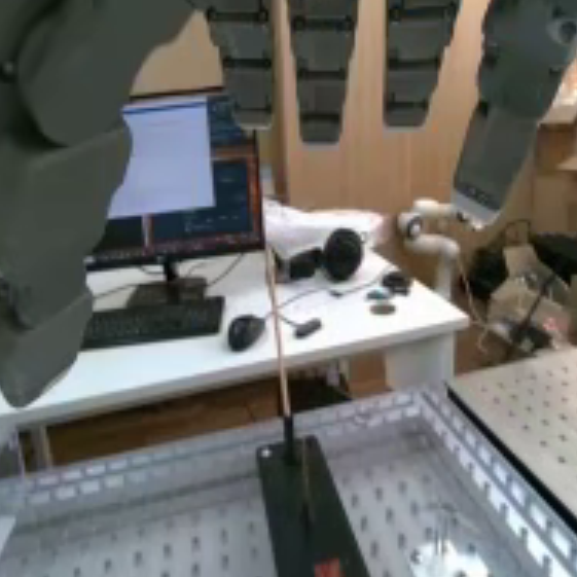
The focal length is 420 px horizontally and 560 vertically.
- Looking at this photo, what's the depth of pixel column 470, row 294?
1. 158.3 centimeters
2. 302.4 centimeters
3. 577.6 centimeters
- 2
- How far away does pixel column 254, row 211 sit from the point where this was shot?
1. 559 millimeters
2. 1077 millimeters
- 2
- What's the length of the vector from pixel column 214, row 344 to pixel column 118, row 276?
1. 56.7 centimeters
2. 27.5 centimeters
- 1
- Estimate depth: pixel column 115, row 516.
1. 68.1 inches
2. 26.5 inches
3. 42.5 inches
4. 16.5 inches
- 4
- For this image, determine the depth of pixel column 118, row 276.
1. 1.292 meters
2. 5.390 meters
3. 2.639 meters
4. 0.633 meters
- 1
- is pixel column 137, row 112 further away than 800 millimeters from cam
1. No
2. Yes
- 2
